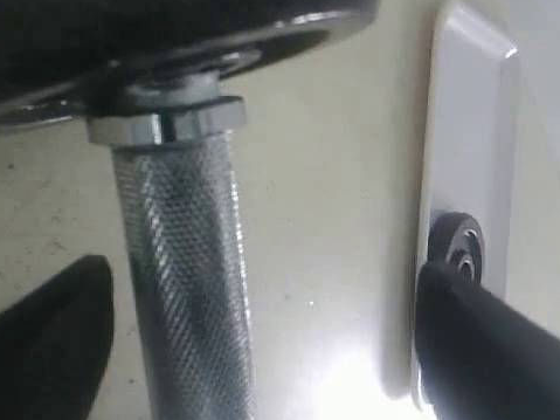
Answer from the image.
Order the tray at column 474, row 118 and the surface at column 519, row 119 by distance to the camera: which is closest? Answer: tray at column 474, row 118
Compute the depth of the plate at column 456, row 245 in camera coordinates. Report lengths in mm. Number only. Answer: 367
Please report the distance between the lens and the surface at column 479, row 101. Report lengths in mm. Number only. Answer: 423
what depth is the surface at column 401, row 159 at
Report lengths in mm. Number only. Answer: 322
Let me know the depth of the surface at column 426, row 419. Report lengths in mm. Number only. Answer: 384
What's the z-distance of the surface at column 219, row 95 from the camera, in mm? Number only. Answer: 111
